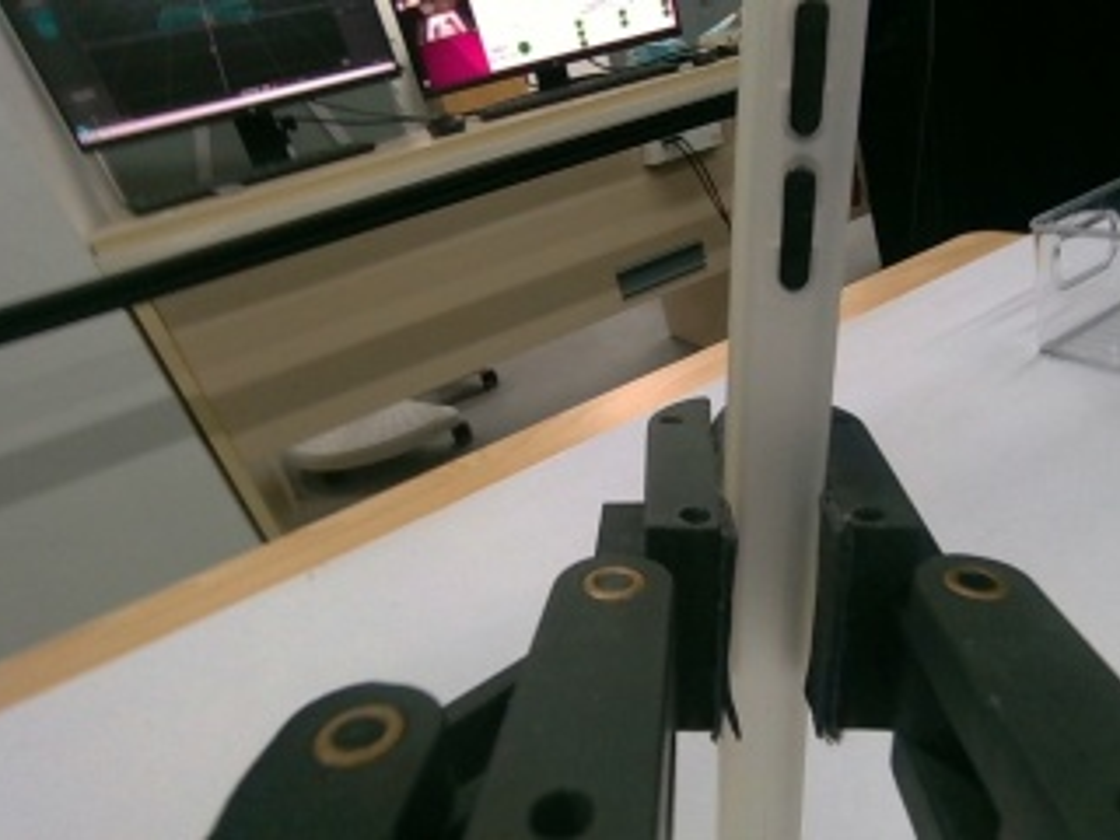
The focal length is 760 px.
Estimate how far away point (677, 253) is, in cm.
162.6
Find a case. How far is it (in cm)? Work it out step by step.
Location: (778, 404)
Endpoints: (726, 414), (831, 423)
Span in pixels = sqrt((831 - 726)**2 + (423 - 414)**2) = 105 px
Real span ~ 1.1 cm
Depth = focal length * real span / span in pixels = 760 * 1.1 / 105 = 8.0 cm
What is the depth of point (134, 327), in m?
1.180
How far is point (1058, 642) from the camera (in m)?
0.063
